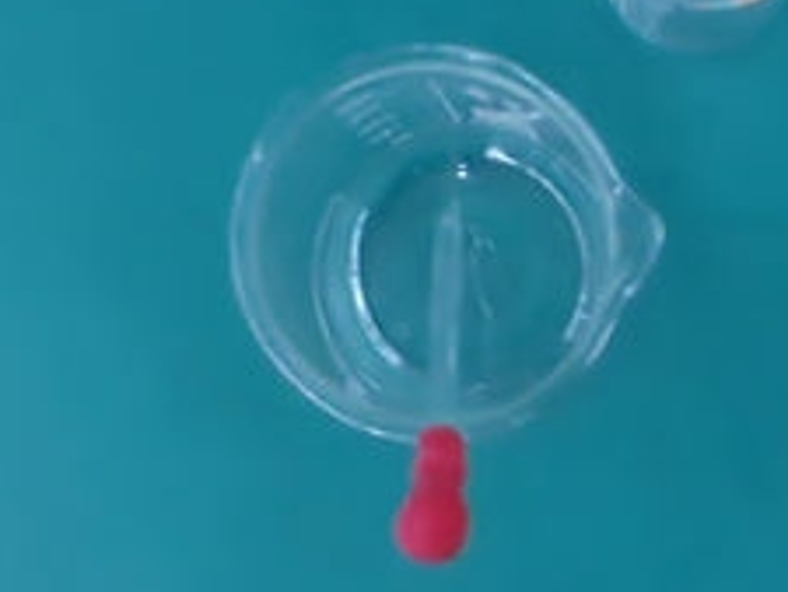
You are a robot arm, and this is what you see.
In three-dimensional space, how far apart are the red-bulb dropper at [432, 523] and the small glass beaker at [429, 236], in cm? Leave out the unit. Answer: 16
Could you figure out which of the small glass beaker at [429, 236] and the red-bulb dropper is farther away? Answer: small glass beaker
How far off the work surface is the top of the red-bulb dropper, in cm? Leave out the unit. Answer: 15
